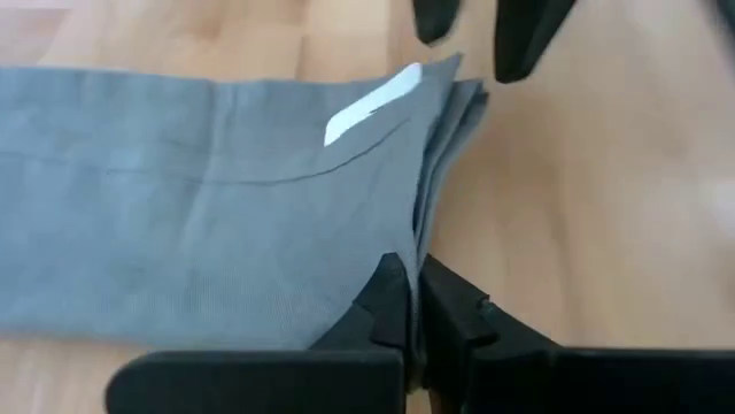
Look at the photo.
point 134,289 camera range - 13.6 centimetres
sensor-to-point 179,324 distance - 13.1 centimetres
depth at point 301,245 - 14.2 centimetres
